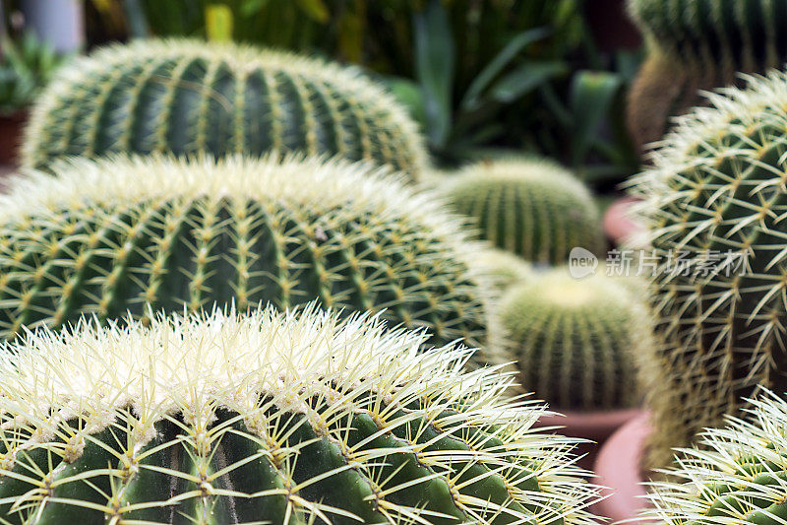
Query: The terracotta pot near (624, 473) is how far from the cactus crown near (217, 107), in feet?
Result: 2.0 ft
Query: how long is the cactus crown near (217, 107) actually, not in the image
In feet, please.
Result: 1.4 ft
